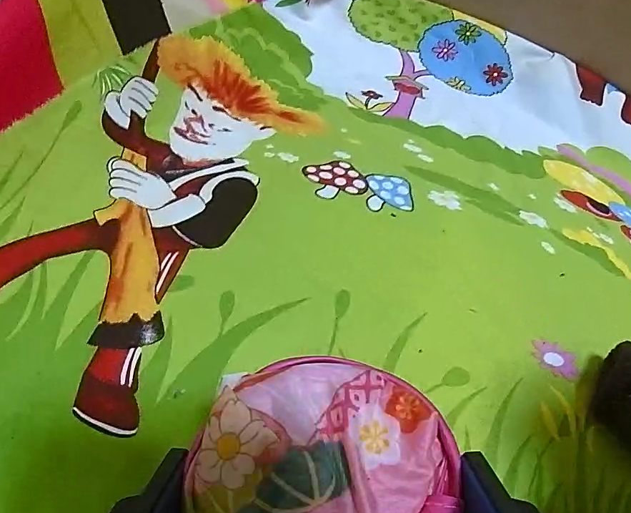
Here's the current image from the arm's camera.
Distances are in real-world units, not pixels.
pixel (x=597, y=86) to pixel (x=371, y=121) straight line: 0.281 metres.
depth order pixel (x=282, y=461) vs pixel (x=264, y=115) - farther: Pixel (x=264, y=115).
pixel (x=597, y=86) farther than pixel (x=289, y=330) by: 0.213 metres.
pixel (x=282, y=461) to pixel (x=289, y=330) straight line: 0.078 metres.
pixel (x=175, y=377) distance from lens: 0.146 metres.
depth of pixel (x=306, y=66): 0.365 metres.
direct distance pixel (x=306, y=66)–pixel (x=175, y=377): 0.306 metres.
